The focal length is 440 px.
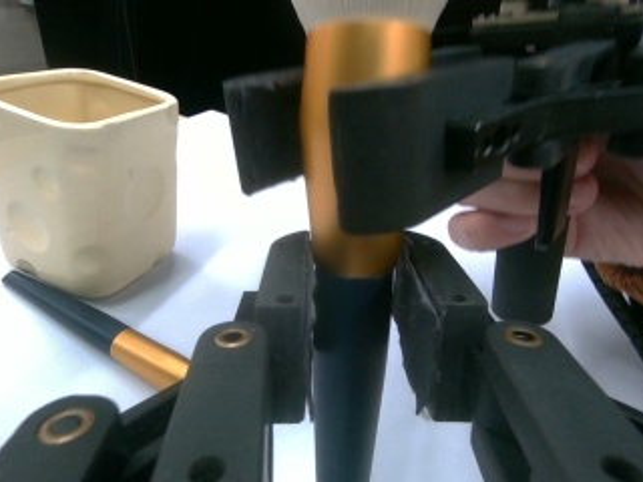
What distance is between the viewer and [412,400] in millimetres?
238

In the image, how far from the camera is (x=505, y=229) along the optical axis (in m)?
0.156

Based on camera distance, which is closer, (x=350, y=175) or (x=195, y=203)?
(x=350, y=175)

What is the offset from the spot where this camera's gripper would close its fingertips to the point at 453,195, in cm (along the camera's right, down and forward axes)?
(1.6, -1.5, -3.5)

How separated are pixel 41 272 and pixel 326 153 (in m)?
0.220

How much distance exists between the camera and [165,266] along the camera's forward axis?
0.953ft

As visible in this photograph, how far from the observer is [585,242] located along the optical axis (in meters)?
0.189

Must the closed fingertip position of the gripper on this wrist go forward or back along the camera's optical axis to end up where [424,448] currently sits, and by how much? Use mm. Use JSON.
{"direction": "forward", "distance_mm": 101}

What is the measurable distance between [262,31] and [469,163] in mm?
905

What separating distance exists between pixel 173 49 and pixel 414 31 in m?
1.135

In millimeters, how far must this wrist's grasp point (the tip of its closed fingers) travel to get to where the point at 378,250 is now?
32

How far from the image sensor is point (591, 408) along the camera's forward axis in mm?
46

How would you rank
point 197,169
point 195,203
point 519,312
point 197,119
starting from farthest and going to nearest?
point 197,119 > point 197,169 > point 195,203 > point 519,312

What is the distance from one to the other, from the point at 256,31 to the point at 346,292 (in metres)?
0.917

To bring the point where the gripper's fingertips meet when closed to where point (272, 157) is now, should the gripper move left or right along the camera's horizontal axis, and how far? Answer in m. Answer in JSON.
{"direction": "left", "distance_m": 0.018}

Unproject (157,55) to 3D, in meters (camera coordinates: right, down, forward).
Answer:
(-0.415, -0.472, 1.086)

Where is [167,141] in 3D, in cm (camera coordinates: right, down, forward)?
(-8.7, -5.6, 24.3)

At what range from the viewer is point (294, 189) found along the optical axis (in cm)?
42.0

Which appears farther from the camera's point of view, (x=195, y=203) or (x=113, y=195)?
(x=195, y=203)

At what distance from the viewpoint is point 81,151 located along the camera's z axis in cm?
19.5

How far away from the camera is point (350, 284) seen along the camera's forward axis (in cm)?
8.1

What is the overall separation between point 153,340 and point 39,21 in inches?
45.80

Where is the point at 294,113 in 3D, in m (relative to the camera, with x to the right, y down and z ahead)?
(-0.006, -0.027, 0.091)

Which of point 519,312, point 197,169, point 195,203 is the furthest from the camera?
point 197,169

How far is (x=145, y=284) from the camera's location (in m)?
0.271

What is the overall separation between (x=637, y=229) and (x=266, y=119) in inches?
6.55
